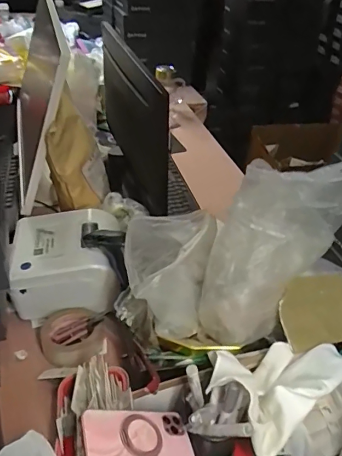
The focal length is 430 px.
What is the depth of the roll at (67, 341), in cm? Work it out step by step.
Edges: (38, 337), (104, 337)
Physical span ≈ 11.5 cm
Apparent span = 104 - 38 = 66 px
Distance = focal length * physical span / apparent span = 430 * 11.5 / 66 = 74.9 cm
